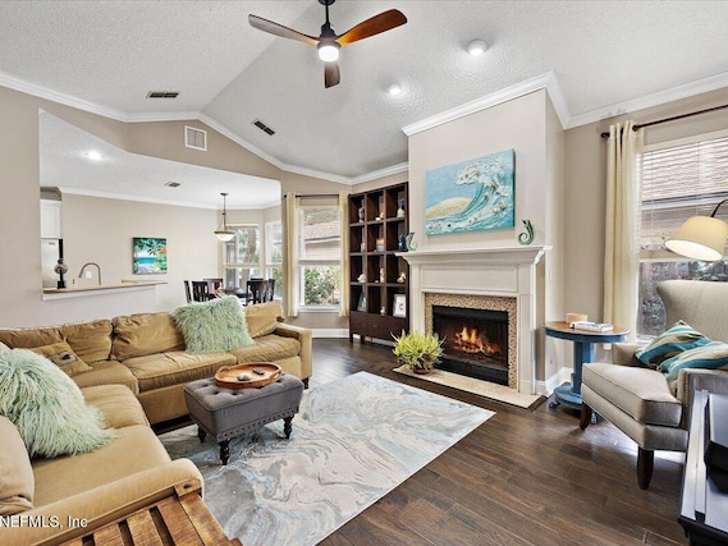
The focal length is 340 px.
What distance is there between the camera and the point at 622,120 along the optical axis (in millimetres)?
3477

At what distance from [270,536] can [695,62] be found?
452 centimetres

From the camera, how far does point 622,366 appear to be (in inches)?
101

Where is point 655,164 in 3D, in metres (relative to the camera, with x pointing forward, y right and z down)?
(3.35, 2.77, -1.04)

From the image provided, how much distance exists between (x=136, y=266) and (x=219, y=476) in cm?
625

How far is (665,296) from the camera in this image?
2.84 meters

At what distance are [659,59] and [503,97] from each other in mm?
1188

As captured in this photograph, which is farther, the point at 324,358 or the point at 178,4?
the point at 324,358

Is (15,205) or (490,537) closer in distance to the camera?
(490,537)

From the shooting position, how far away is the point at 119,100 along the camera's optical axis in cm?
385

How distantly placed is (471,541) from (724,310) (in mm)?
2481

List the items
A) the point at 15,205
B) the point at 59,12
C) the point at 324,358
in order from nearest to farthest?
the point at 59,12 < the point at 15,205 < the point at 324,358

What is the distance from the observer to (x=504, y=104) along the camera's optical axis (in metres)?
3.48

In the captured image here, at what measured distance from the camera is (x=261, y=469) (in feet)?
6.97

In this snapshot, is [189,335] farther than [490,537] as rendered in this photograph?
Yes

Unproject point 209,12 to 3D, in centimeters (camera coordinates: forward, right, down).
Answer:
(280, -128, -215)

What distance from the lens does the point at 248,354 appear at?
3127mm

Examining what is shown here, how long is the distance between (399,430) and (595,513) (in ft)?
4.11

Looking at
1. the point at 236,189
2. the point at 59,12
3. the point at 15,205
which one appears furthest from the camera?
the point at 236,189

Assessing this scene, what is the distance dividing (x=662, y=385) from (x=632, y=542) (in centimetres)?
95

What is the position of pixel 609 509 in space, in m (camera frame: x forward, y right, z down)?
(1.82, 1.27, 1.23)

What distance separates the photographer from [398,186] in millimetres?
5125

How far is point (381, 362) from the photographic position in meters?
4.47
